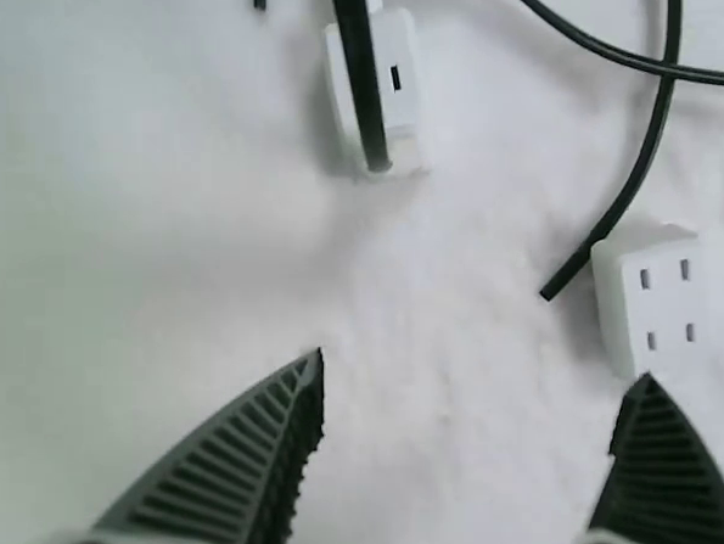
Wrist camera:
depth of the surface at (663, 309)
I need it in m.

0.186

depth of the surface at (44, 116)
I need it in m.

0.213

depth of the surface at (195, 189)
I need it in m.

0.211

